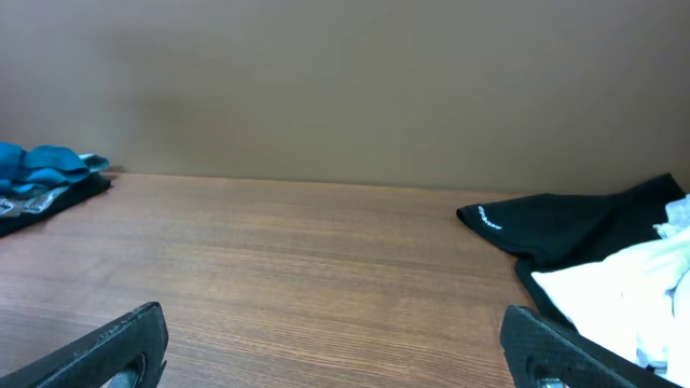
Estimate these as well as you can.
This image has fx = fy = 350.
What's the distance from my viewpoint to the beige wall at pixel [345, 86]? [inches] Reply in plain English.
The camera sees the beige wall at pixel [345, 86] at a depth of 22 in.
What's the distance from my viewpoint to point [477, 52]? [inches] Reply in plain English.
The camera sees point [477, 52] at a depth of 20 in.
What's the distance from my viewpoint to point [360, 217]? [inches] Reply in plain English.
The camera sees point [360, 217] at a depth of 21 in.
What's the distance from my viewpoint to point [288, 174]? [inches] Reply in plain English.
The camera sees point [288, 174] at a depth of 26 in.
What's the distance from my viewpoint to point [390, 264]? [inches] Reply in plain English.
The camera sees point [390, 264] at a depth of 17 in.
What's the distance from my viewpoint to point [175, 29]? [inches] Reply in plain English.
The camera sees point [175, 29] at a depth of 23 in.
